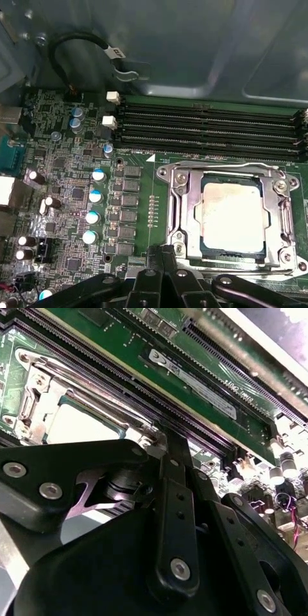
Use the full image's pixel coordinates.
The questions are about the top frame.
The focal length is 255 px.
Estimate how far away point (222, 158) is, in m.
0.189
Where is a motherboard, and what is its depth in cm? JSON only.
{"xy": [70, 193], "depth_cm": 17.9}
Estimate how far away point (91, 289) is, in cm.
9.6
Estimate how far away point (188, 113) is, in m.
0.196
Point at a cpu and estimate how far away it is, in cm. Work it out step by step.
Pixel: (229, 217)
Endpoints: (194, 217), (263, 218)
Size in pixels = √((263 − 194)² + (218 − 217)²) = 69 px
Actual size ≈ 4.6 cm
Distance from the camera = focal length × actual size ÷ size in pixels = 255 × 4.6 ÷ 69 = 17.0 cm
